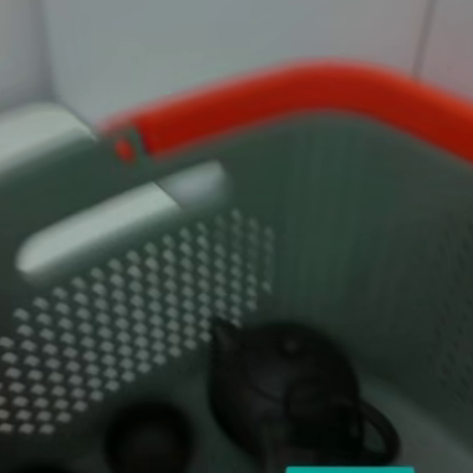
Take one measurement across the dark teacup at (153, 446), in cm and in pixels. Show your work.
True span ≈ 4.6 cm
Edge pixels: (105, 446), (192, 446)
Span in pixels = 192 - 105 = 87 px
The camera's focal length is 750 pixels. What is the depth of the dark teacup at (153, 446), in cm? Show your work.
Distance from the camera = focal length * true span / span in pixels = 750 * 4.6 / 87 = 39.7 cm
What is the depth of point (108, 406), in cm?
40.7
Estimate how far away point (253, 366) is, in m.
0.389
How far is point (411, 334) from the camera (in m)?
0.396
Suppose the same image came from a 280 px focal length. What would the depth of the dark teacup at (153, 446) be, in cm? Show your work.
Distance from the camera = focal length * true span / span in pixels = 280 * 4.6 / 87 = 14.8 cm
